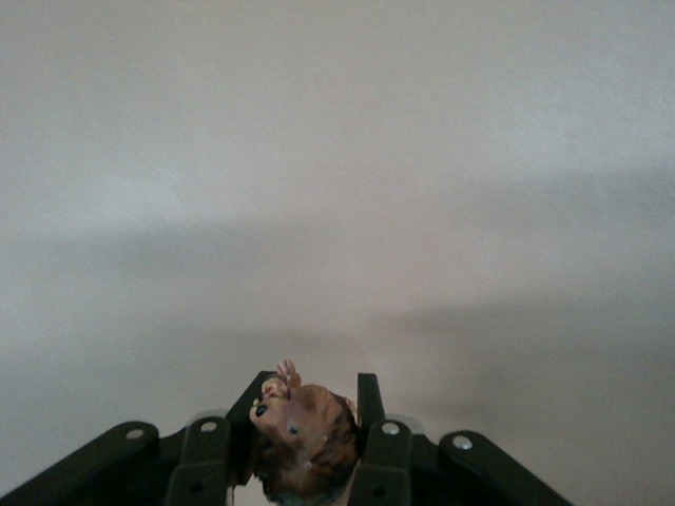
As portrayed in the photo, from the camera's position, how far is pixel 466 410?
0.257 meters

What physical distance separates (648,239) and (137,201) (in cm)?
30.8

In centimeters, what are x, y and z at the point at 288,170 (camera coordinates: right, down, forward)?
(-3.2, -5.3, 24.7)

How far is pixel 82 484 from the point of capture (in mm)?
91

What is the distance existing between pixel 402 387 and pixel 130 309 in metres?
0.189

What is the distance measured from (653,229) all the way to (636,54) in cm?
9.4

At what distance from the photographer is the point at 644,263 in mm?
230

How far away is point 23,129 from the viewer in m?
0.266

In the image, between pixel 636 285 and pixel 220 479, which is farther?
pixel 636 285

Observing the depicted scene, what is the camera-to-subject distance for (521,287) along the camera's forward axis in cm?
24.1

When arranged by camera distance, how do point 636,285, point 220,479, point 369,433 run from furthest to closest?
point 636,285, point 369,433, point 220,479

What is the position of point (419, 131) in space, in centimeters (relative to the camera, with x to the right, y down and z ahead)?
(4.5, -7.3, 23.4)

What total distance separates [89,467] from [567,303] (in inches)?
9.49

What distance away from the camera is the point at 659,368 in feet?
0.779

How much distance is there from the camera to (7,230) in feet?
0.916

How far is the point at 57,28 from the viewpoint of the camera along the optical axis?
253 millimetres

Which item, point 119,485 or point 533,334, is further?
point 533,334
